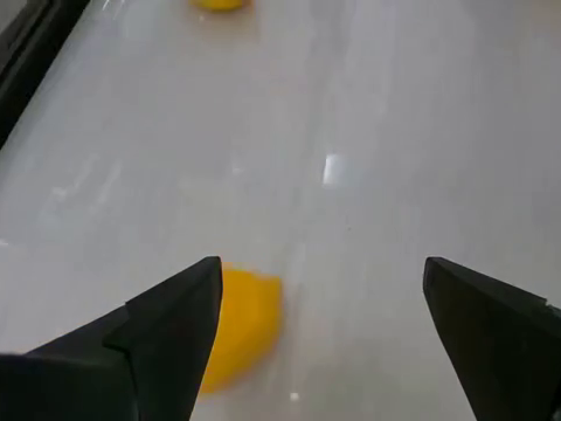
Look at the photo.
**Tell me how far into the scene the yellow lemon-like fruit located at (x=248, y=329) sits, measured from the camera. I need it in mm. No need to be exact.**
Roughly 169 mm.

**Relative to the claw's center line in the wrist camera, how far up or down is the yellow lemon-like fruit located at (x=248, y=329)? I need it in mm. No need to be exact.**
You need 51 mm down.

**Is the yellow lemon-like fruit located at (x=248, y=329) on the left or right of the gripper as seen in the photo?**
Hmm, left.

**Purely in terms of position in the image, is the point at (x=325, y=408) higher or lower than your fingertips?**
The point at (x=325, y=408) is lower in the image.

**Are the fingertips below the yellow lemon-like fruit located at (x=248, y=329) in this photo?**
No.

